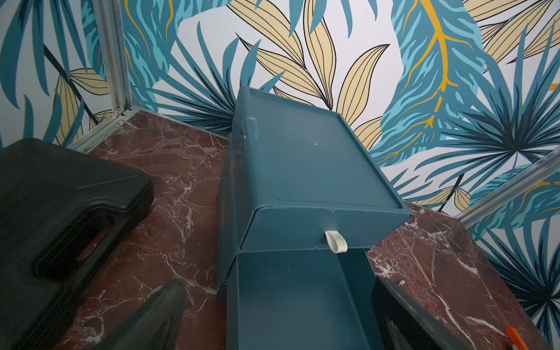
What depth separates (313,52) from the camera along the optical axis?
18.08 inches

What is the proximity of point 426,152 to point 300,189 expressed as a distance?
609 millimetres

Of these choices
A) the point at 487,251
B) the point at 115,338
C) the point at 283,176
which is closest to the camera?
the point at 115,338

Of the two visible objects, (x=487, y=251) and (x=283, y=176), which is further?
(x=487, y=251)

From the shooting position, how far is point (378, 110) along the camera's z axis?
0.538m

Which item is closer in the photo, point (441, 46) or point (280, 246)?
point (280, 246)

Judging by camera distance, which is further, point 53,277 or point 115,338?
point 53,277

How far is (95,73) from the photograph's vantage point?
17.58 inches

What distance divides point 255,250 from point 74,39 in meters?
0.517

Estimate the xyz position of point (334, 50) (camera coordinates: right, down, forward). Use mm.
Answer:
(125, -268, 456)

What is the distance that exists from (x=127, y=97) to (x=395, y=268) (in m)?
0.790

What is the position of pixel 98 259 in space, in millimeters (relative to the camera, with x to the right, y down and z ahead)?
(-228, 99, 247)

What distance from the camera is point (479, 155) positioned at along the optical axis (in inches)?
24.12

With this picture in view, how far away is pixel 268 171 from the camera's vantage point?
0.617ft

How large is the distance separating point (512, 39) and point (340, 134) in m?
0.484

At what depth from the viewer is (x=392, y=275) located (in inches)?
17.90

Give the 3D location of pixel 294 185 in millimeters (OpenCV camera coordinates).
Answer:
(14, 9, 191)

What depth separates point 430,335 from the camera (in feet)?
0.203

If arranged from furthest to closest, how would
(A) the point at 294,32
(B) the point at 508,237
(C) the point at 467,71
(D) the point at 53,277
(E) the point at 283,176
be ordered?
1. (B) the point at 508,237
2. (C) the point at 467,71
3. (A) the point at 294,32
4. (D) the point at 53,277
5. (E) the point at 283,176

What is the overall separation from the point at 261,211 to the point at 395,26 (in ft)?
1.628

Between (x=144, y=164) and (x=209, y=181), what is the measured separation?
133mm

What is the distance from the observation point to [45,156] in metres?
0.280

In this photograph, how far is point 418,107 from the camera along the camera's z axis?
1.739 ft
